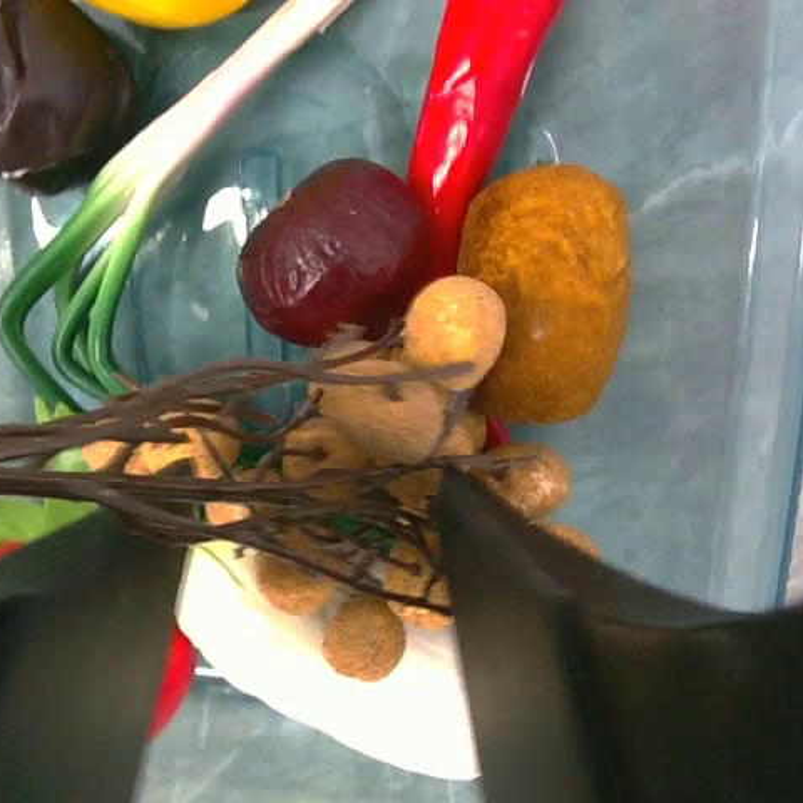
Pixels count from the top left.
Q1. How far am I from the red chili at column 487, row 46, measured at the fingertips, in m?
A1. Close to 0.122 m.

